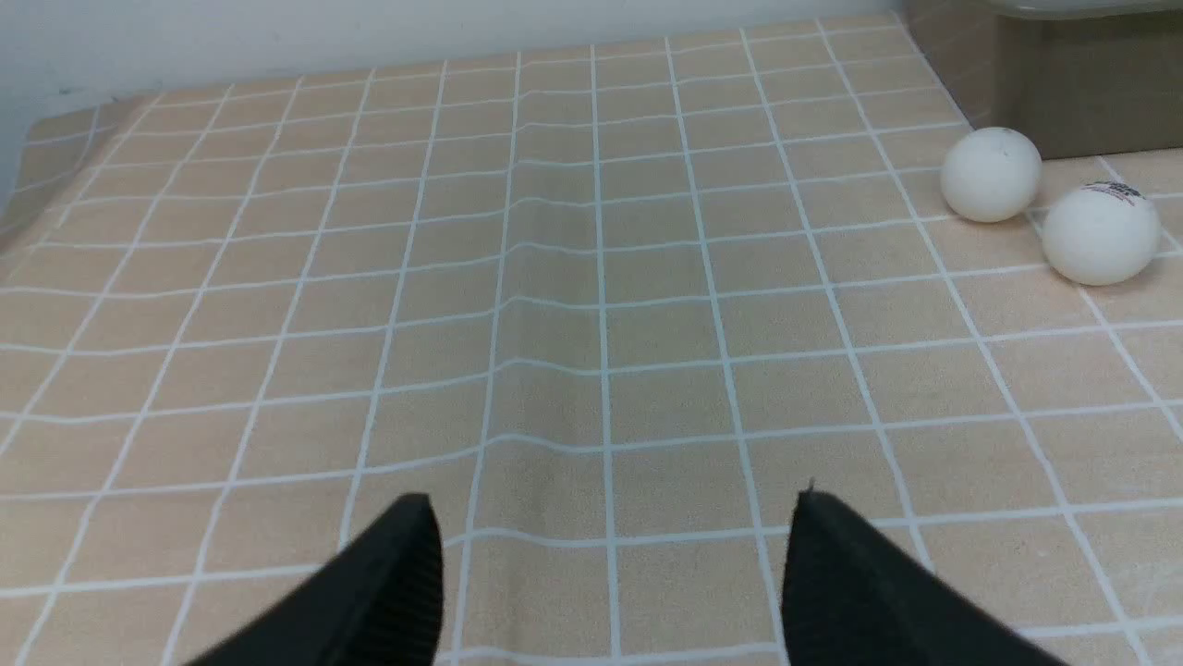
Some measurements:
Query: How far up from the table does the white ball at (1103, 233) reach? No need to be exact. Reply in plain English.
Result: In this pose, the height of the white ball at (1103, 233) is 4 cm.
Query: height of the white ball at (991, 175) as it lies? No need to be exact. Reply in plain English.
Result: The white ball at (991, 175) rises 4 cm from the table.
